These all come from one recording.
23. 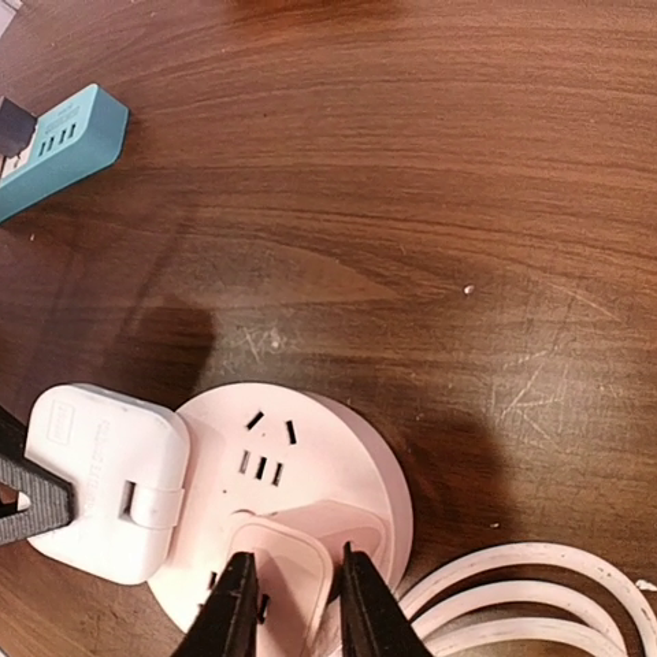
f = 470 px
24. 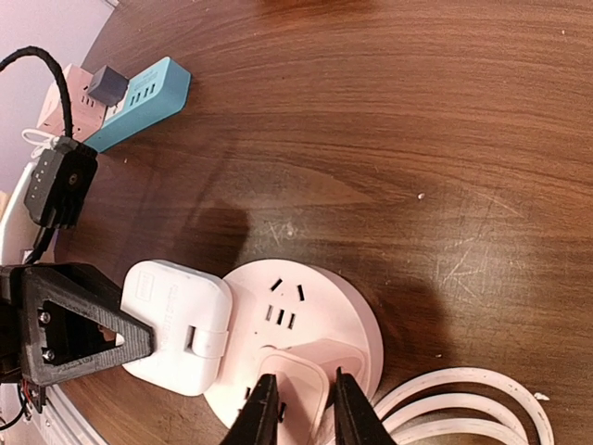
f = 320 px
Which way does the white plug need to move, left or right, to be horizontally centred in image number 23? right
